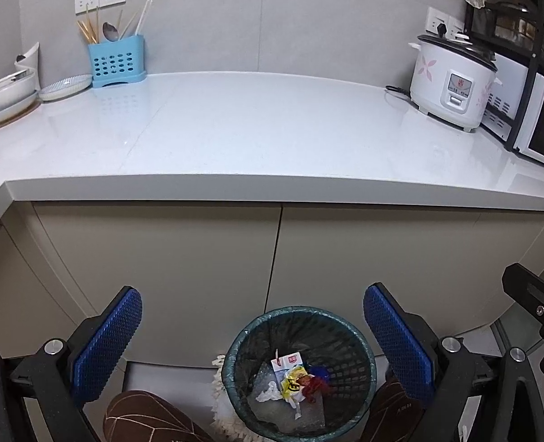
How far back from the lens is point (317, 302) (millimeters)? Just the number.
532
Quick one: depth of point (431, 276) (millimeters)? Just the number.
515
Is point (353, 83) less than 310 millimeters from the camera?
no
